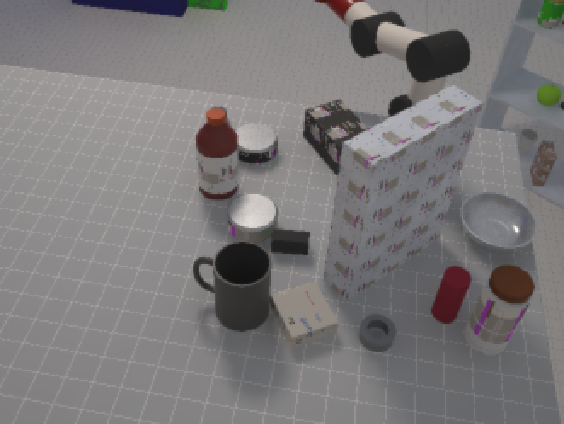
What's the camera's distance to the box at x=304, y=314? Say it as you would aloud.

ninety-two centimetres

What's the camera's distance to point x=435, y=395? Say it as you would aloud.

eighty-seven centimetres

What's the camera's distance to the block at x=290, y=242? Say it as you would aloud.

one hundred one centimetres

